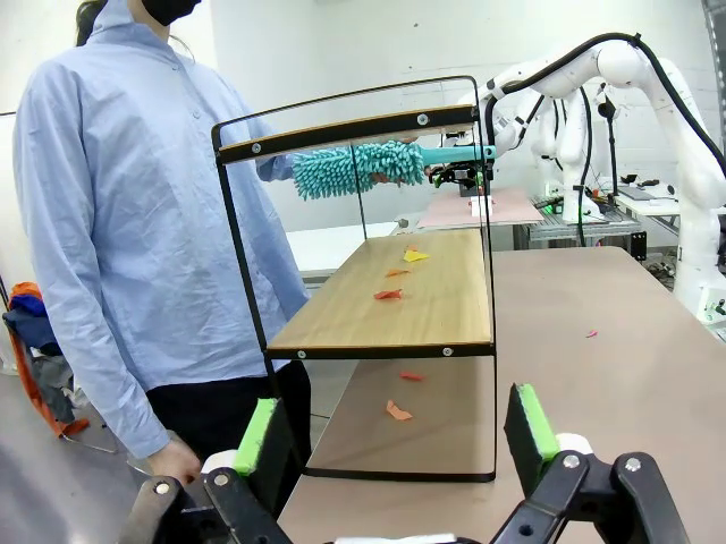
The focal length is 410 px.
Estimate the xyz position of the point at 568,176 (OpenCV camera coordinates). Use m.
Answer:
(0.950, -0.560, 1.758)

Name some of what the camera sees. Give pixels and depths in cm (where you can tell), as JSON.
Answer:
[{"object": "duster", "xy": [327, 173]}, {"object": "shelf", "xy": [397, 299], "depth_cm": 42.4}]

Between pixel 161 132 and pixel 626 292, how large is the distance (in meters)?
0.84

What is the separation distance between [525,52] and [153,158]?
10.905 ft

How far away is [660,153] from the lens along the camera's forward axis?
2.72m

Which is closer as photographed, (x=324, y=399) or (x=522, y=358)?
(x=522, y=358)

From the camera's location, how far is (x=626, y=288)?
0.72 m

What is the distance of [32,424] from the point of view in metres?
1.87

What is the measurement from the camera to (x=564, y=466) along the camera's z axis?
0.09 m

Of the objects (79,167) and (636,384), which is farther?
(636,384)

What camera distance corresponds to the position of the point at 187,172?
0.49 meters

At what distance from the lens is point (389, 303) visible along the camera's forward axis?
42.3 cm

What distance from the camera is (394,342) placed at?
1.108 ft

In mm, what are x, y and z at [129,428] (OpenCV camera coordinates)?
(-293, 166, 420)

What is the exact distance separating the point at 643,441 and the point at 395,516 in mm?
282

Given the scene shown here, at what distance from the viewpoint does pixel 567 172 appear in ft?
5.76

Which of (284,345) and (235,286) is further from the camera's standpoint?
(235,286)

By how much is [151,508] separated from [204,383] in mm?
484
